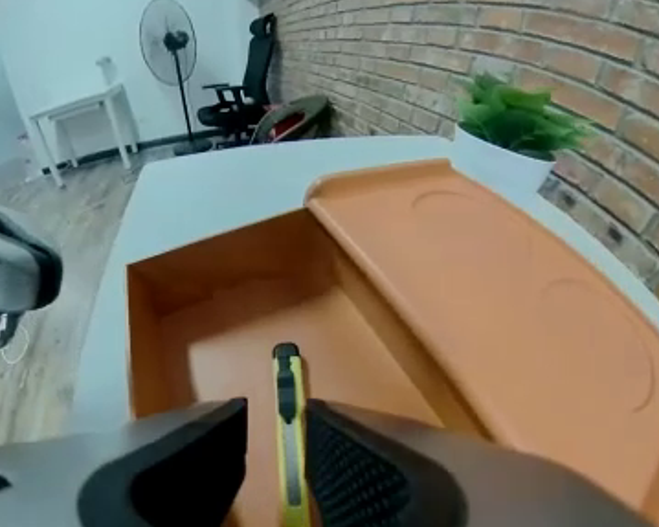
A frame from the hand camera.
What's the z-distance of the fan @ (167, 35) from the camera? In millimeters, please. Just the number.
1757
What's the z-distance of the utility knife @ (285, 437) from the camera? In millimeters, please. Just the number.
124
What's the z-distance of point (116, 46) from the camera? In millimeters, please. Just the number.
1705
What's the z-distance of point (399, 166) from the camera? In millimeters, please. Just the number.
208
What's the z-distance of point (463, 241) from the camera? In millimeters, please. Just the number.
164
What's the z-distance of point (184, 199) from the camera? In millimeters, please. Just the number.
313
